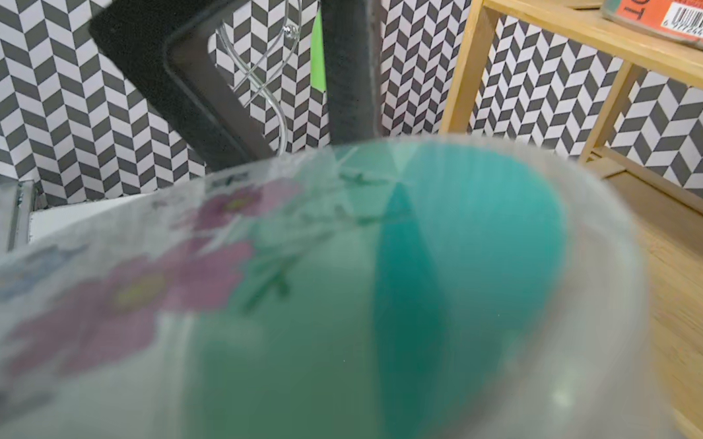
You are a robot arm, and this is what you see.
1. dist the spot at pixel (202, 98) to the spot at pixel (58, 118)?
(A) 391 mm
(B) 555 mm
B
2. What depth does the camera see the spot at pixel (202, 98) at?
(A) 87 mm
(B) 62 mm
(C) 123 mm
A
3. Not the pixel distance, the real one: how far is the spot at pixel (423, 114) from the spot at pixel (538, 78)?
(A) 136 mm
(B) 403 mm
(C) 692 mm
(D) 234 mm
D
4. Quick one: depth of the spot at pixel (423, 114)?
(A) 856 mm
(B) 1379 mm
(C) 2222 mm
A
